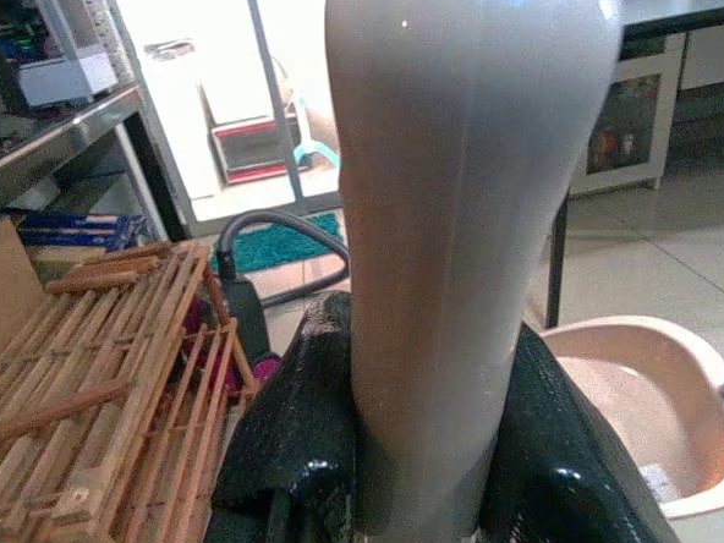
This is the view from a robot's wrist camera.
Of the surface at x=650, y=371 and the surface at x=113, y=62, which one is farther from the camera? The surface at x=113, y=62.
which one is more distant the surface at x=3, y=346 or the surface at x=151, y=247 The surface at x=151, y=247.
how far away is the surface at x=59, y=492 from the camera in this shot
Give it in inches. 20.2 inches.
